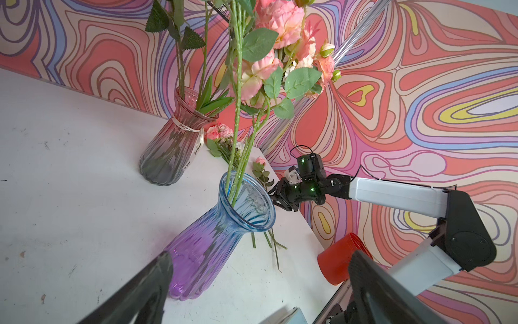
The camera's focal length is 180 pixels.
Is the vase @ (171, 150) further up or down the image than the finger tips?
Up.
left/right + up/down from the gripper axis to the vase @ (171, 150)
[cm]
Left by 19.4 cm / down by 7.6 cm.
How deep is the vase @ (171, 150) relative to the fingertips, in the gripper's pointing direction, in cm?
31.0 cm.
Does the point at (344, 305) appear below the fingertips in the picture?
Yes.
